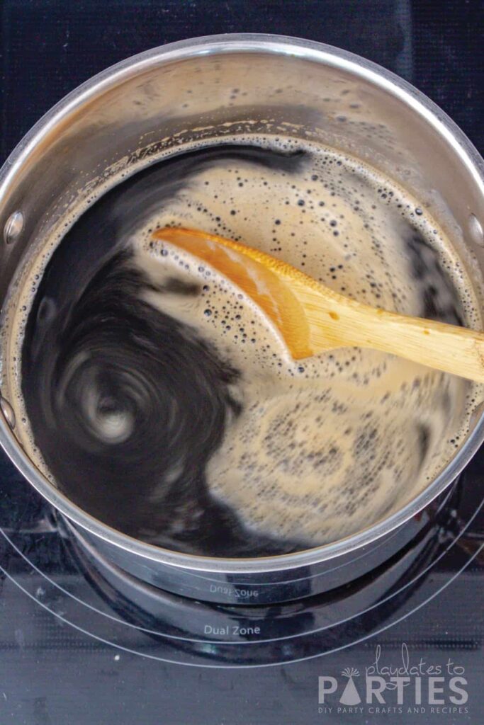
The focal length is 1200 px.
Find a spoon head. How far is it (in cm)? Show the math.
Pixel: (252, 280)
Opposite edges: (167, 227), (312, 350)
Span in pixels = √((312 - 167)² + (350 - 227)²) = 190 px
Physical span ≈ 6.8 cm
Depth = focal length × physical span / span in pixels = 1200 × 6.8 / 190 = 42.9 cm
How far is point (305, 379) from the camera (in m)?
0.448
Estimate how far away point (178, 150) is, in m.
0.461
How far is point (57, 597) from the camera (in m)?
0.416
